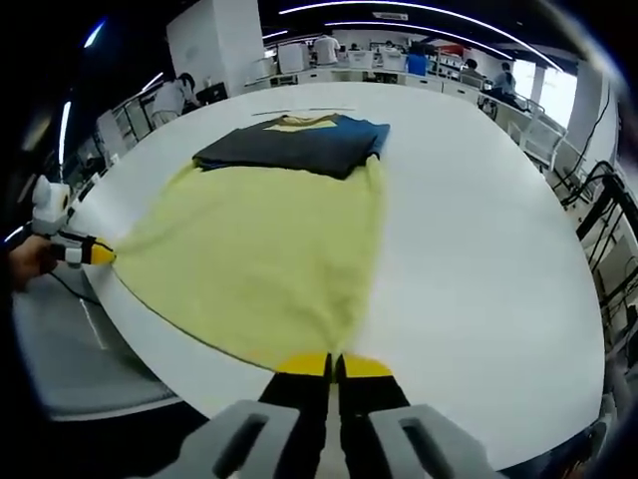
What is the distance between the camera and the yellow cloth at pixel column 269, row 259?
166 mm.

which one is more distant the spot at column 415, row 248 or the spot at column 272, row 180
The spot at column 272, row 180.

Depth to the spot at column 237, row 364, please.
122 mm.

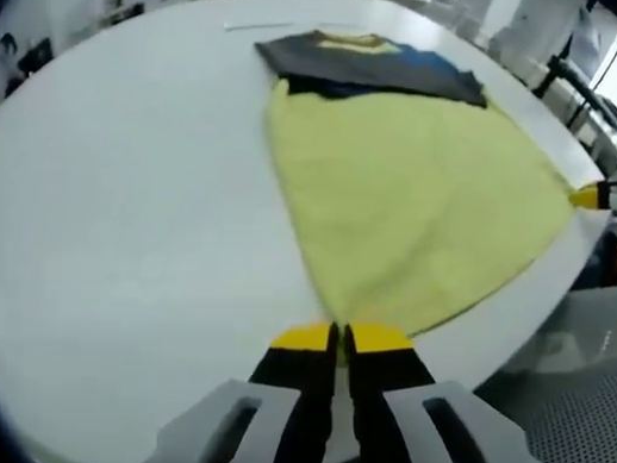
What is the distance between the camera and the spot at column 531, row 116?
306 mm.

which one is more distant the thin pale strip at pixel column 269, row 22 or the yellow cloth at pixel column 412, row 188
The thin pale strip.

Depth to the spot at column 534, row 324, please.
120 mm.

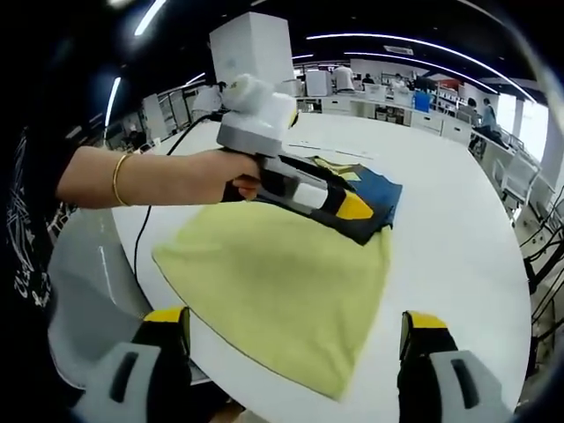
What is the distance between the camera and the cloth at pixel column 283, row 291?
215 mm.

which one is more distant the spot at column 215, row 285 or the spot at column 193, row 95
The spot at column 193, row 95.

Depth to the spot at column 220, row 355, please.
163 mm.

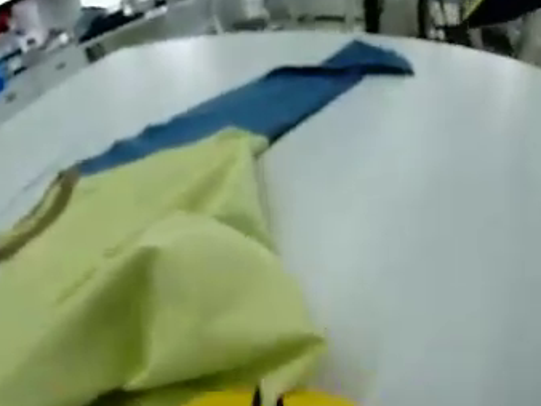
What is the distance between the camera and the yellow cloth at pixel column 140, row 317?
120 mm.

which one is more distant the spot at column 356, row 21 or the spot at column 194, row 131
The spot at column 356, row 21.

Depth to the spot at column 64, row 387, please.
109 mm.

